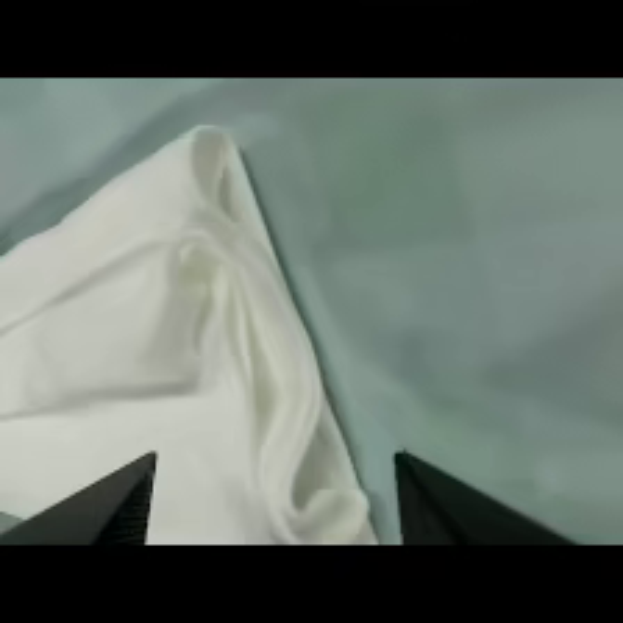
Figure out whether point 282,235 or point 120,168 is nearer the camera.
point 282,235
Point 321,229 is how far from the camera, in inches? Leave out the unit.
7.5
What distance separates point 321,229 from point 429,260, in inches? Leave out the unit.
1.5
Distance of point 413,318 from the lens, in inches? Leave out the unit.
7.1
